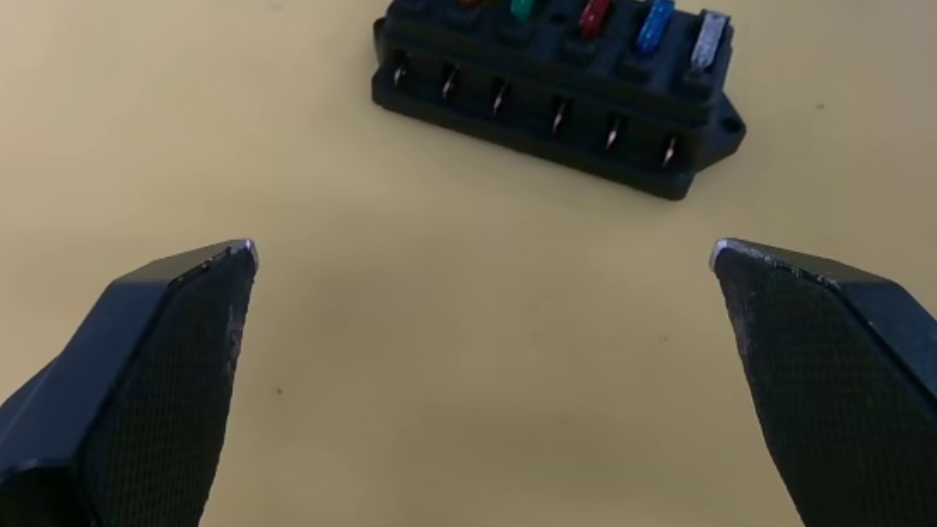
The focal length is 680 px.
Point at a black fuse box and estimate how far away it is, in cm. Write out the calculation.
Position in the image: (638, 120)
Opposite edges: (388, 11), (745, 125)
Apparent size = sqrt((745 - 388)^2 + (125 - 11)^2) = 375 px
Physical size ≈ 10.2 cm
Depth = focal length * physical size / apparent size = 680 * 10.2 / 375 = 18.5 cm
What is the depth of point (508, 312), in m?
0.160
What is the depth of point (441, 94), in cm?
18.9
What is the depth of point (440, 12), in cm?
18.2
